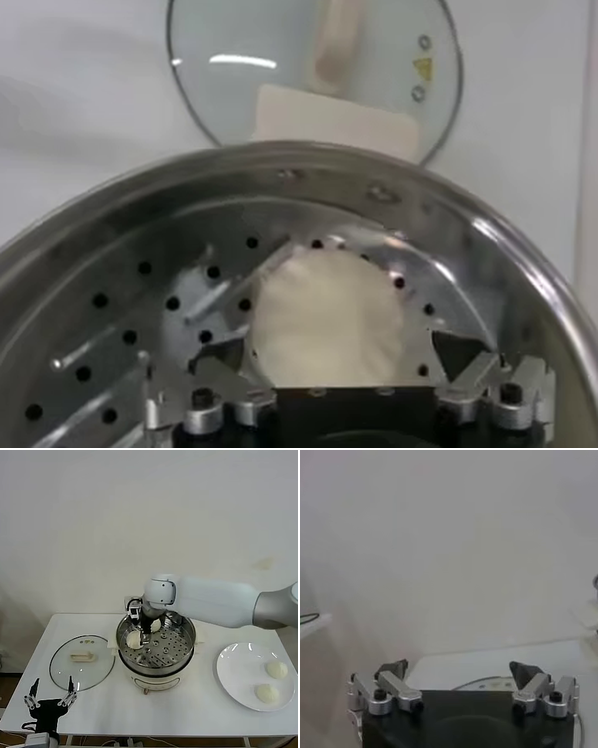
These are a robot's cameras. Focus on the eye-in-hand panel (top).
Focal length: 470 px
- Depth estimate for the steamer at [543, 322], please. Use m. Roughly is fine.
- 0.21 metres
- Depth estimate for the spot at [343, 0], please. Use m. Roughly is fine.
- 0.38 metres
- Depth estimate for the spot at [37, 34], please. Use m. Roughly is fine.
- 0.39 metres
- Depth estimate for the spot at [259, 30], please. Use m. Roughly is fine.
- 0.43 metres
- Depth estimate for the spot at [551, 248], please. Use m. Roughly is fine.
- 0.46 metres
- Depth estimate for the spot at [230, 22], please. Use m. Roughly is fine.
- 0.43 metres
